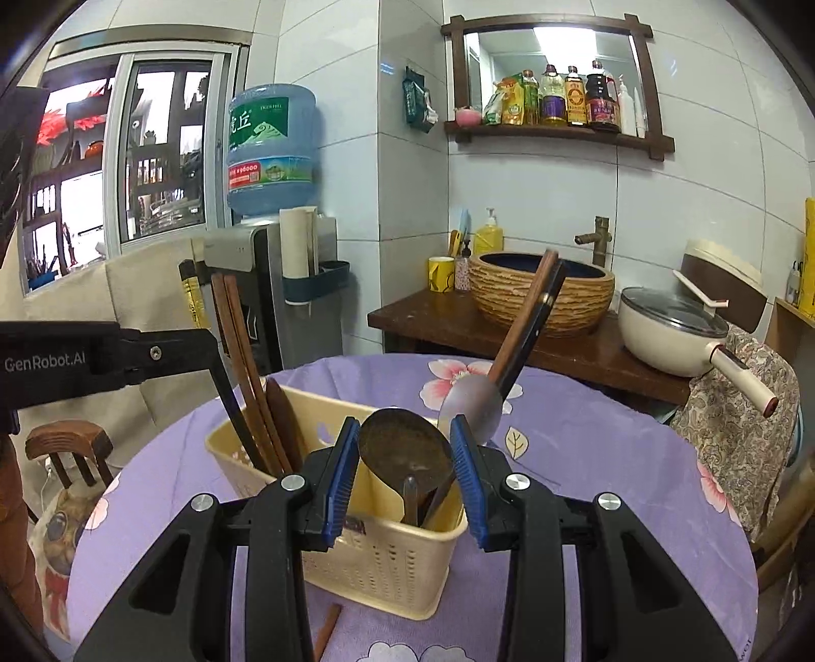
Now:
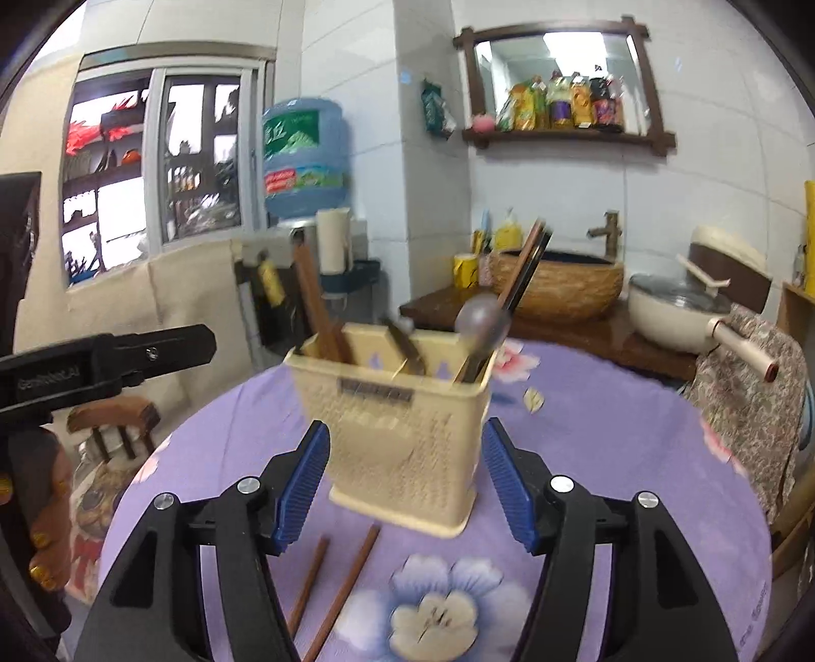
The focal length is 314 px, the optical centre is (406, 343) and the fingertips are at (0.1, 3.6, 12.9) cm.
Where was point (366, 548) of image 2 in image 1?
[327, 630]
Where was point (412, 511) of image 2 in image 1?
[377, 592]
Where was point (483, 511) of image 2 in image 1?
[457, 589]
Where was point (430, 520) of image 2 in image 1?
[397, 602]
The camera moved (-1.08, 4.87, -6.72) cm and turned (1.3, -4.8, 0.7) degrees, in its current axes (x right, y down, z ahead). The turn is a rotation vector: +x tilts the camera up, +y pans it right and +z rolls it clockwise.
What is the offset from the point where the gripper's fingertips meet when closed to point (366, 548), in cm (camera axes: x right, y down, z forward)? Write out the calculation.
In image 1: (327, 630)
Lens distortion: too large to triangulate
Depth by eye: about 21.9 cm
Right of the camera: about -3.4 cm
Down from the camera: about 17.0 cm
Offset = (right, down, depth) - fingertips = (-3.4, 17.0, 21.9) - (0.1, 3.6, 12.9) = (-3.5, 13.4, 9.0) cm
Would the fingertips close on that exact spot? no
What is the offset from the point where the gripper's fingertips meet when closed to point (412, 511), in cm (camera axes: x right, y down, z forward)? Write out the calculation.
In image 1: (377, 592)
Lens distortion: too large to triangulate
Depth by eye: about 23.7 cm
Right of the camera: about 0.5 cm
Down from the camera: about 14.1 cm
Offset = (right, down, depth) - fingertips = (0.5, 14.1, 23.7) - (0.1, 3.6, 12.9) = (0.4, 10.5, 10.8) cm
Would the fingertips close on that exact spot? no
